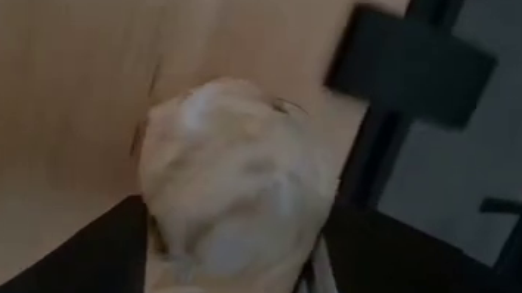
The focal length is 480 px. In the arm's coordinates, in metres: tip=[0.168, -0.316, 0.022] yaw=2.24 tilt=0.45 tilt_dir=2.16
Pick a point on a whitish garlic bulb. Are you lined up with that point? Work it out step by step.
Whitish garlic bulb: pixel (229, 180)
Where the gripper would land: (241, 215)
Error right in the image ~ -0.007 m
Error up in the image ~ 0.013 m
Image right, in the arm's axes = (cos(yaw), sin(yaw)) = (cos(2.24), sin(2.24)) = (-0.620, 0.784)
Image up, in the arm's axes = (-sin(yaw), cos(yaw)) = (-0.784, -0.620)
Move = error right * image right + error up * image up = -0.007 * (-0.620, 0.784) + 0.013 * (-0.784, -0.620) = (-0.006, -0.014) m
Goal = tip + move = (0.168, -0.316) + (-0.006, -0.014) = (0.162, -0.330) m
Distance to move = sqrt((-0.006)**2 + (-0.014)**2) = 0.015 m
Lined up (within 0.02 m)? 0.015 < 0.02, so yes
